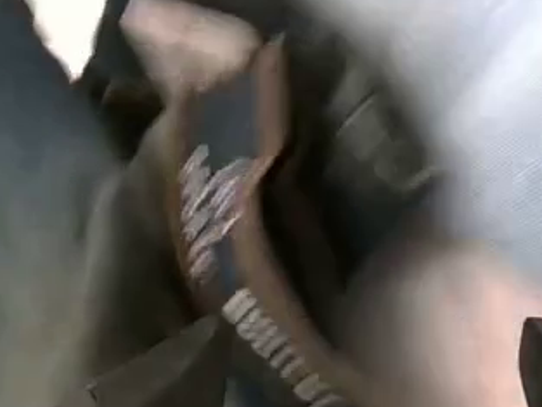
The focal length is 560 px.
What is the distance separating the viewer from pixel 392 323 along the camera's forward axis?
0.173 meters

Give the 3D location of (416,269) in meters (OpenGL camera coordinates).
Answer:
(0.045, -0.021, -0.169)

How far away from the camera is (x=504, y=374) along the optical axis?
0.480 feet

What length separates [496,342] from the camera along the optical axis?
0.149 m

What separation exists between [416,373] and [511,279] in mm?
42

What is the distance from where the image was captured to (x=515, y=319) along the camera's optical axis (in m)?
0.146

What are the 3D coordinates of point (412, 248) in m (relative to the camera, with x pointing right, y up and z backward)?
(0.045, -0.014, -0.171)

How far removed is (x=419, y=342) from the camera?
16.6cm

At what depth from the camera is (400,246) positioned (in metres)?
0.174

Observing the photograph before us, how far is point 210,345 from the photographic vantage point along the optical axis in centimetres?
8.9

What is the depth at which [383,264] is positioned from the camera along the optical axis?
17.7 cm

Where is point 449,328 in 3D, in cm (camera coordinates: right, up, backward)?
(5.3, -3.7, -16.0)

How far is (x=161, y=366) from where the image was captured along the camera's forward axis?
8.0 centimetres
